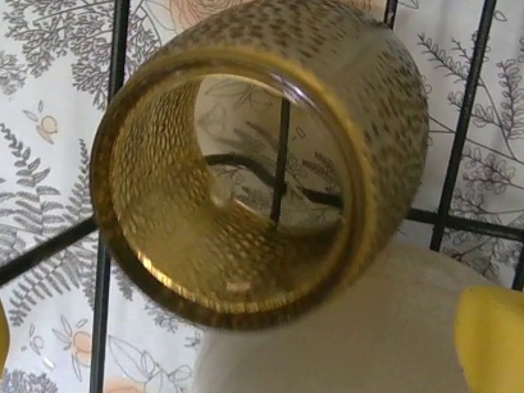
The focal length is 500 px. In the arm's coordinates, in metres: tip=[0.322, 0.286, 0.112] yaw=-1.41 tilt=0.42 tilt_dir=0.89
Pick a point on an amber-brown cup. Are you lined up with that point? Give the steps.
Amber-brown cup: at (258, 179)
Where the gripper would land: (230, 313)
Offset right in the picture ≈ -0.016 m, ignoring height (the point only appears right of the landing spot because of the viewpoint)
Offset up in the picture ≈ 0.002 m
Picture right, in the arm's axes = (cos(yaw), sin(yaw)) = (cos(-1.41), sin(-1.41)) = (0.160, -0.987)
Picture up, in the arm's axes = (-sin(yaw), cos(yaw)) = (0.987, 0.160)
Move = offset right · picture right + offset up · picture up = -0.016 · (0.160, -0.987) + 0.002 · (0.987, 0.160) = (-0.001, 0.016) m
New position = tip + move = (0.322, 0.286) + (-0.001, 0.016) = (0.321, 0.302) m
Length of the move = √((-0.001)² + 0.016²) = 0.016 m
Lined up (within 0.02 m)? 0.016 < 0.02, so yes
